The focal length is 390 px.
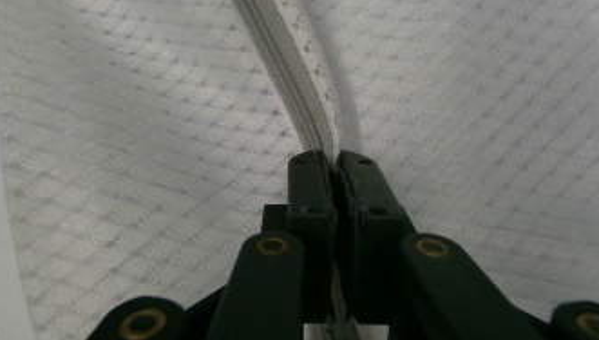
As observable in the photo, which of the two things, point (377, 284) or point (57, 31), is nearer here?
point (377, 284)

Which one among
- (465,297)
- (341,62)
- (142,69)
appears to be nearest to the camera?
(465,297)

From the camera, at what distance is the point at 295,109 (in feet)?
0.327

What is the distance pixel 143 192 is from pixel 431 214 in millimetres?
86

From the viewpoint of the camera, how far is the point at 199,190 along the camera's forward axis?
0.404 ft

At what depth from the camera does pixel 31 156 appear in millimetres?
126

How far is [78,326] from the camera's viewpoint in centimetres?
11.1

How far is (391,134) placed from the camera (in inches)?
4.40

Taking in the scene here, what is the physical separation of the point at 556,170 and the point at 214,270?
100 millimetres

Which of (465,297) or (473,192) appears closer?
(465,297)

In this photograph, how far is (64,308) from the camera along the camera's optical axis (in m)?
0.118

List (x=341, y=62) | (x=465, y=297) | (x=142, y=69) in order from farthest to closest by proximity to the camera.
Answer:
(x=142, y=69), (x=341, y=62), (x=465, y=297)

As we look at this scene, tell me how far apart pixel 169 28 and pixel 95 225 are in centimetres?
6.7

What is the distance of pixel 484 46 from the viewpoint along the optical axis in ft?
0.387

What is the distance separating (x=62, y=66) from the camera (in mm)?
129

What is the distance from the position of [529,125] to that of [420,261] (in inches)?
2.99

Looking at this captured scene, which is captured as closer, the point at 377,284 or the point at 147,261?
the point at 377,284

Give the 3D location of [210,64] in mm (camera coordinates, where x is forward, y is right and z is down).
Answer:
(111, -25, -30)

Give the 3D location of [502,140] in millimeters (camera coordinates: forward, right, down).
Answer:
(117, 60, -9)

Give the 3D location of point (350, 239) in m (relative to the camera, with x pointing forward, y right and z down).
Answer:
(0.080, 0.010, 0.014)

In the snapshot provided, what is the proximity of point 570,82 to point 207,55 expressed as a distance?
0.106 m

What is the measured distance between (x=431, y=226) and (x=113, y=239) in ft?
0.306

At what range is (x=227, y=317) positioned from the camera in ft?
0.172
